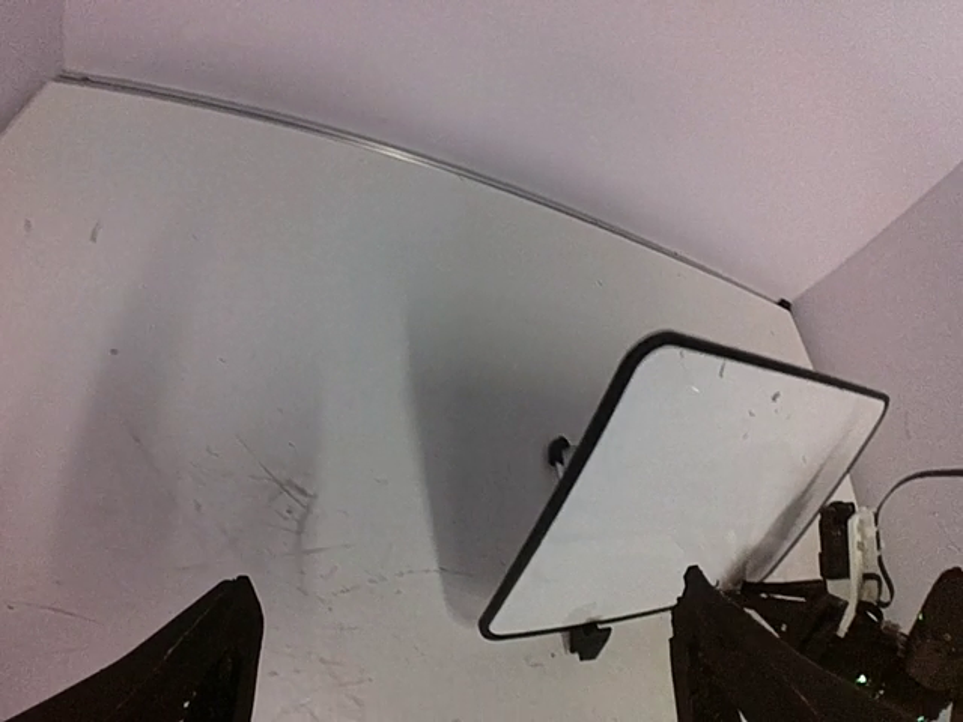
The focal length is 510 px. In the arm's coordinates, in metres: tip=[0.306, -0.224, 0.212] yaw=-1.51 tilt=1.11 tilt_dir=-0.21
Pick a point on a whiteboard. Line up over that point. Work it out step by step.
Whiteboard: at (713, 452)
Going straight down, the gripper lands at: (290, 629)
Error right in the image ≈ 0.183 m
Error up in the image ≈ 0.088 m
Image right, in the arm's axes = (cos(yaw), sin(yaw)) = (cos(-1.51), sin(-1.51)) = (0.061, -0.998)
Image up, in the arm's axes = (-sin(yaw), cos(yaw)) = (0.998, 0.061)
Move = error right · image right + error up · image up = 0.183 · (0.061, -0.998) + 0.088 · (0.998, 0.061) = (0.099, -0.177) m
Goal = tip + move = (0.306, -0.224) + (0.099, -0.177) = (0.405, -0.401) m
Length of the move = √(0.099² + (-0.177)²) = 0.203 m
Lined up already (within 0.02 m)? 0.203 ≥ 0.02, so no
